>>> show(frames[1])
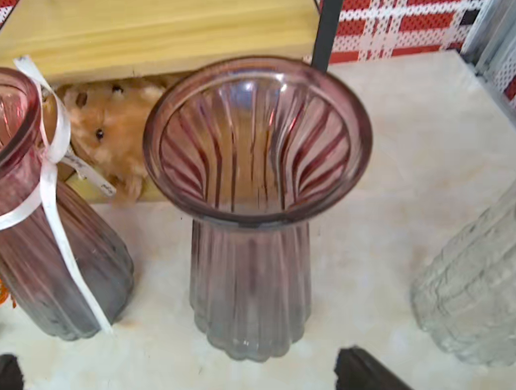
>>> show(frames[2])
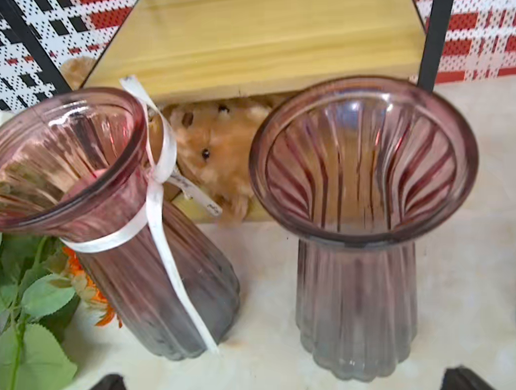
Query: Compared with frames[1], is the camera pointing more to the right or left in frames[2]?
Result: left
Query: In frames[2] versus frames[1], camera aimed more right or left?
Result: left
